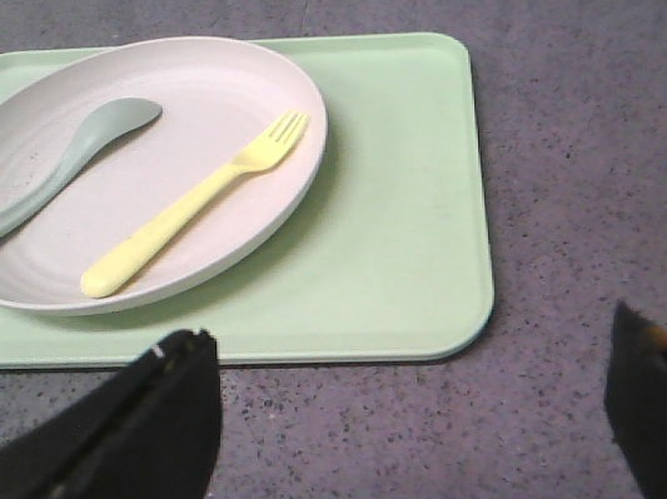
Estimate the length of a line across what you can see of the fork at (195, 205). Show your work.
Physical size ~ 16.0 cm
Endpoints: (85, 293), (307, 118)
Size in pixels = sqrt((307 - 85)**2 + (293 - 118)**2) = 283 px
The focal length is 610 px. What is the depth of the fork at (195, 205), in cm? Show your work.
Depth = focal length * physical size / size in pixels = 610 * 16.0 / 283 = 34.5 cm
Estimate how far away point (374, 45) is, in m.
0.459
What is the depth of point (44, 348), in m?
0.301
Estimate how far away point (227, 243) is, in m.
0.341
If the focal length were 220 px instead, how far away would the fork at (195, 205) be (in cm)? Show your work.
Depth = focal length * physical size / size in pixels = 220 * 16.0 / 283 = 12.4 cm
